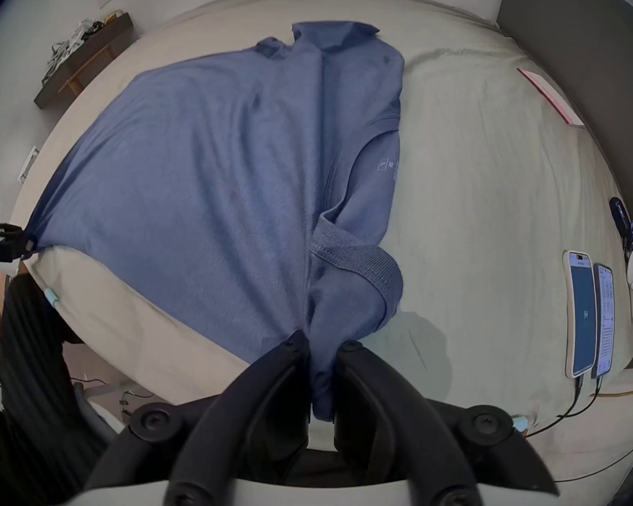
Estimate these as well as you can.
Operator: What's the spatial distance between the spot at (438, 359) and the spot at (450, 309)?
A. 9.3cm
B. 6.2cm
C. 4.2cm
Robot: C. 4.2cm
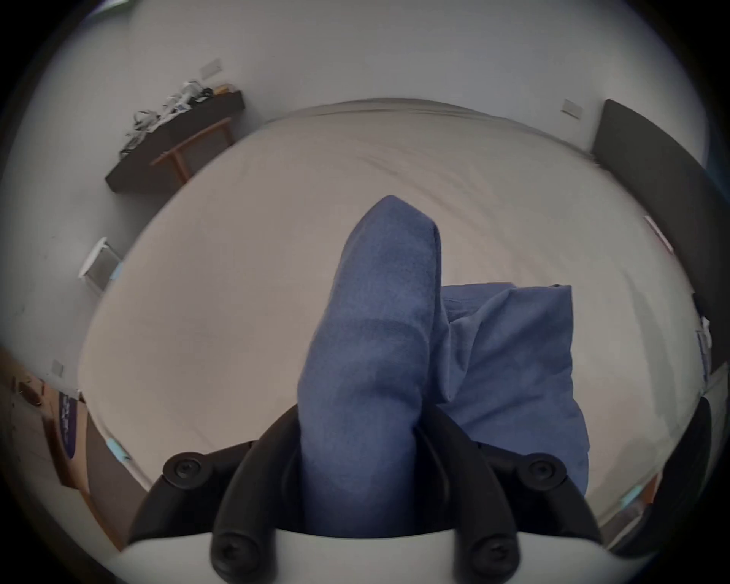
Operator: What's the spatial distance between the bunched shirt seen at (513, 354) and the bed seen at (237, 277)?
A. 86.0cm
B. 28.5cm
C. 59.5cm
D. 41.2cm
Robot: B. 28.5cm
